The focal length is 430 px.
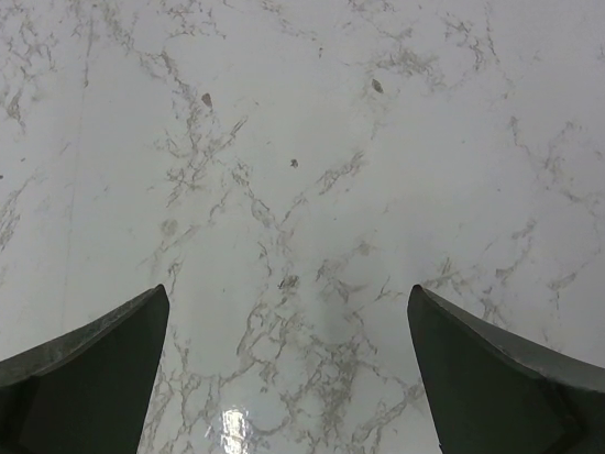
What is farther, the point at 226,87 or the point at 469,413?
the point at 226,87

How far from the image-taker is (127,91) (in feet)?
1.16

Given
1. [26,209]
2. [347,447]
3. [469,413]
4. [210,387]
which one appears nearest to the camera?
[469,413]

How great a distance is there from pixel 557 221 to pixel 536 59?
11.5cm

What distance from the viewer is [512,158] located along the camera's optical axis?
10.38 inches

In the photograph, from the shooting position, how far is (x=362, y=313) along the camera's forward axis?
0.25 m

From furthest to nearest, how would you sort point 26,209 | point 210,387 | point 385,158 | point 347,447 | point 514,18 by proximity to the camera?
1. point 26,209
2. point 514,18
3. point 385,158
4. point 210,387
5. point 347,447

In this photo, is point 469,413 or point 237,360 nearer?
point 469,413

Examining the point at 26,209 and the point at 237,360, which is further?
the point at 26,209

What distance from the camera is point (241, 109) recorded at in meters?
0.32

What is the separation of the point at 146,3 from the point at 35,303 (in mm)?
278

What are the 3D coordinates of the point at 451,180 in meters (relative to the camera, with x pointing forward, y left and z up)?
(0.266, -0.091, 0.028)

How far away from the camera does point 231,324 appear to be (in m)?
0.26

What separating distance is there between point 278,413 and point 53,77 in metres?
0.35

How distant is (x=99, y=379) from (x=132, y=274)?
20.3 cm

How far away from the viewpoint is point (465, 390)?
0.335 feet

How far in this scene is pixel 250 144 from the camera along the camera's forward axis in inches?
12.10

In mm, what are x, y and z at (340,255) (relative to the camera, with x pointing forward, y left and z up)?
(262, -23, -18)

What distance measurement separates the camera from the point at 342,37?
0.33m

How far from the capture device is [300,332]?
0.819 feet

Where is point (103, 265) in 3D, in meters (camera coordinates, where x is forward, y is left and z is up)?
(0.295, 0.138, -0.027)

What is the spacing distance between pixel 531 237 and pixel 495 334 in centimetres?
16.7

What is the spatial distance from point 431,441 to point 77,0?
477mm
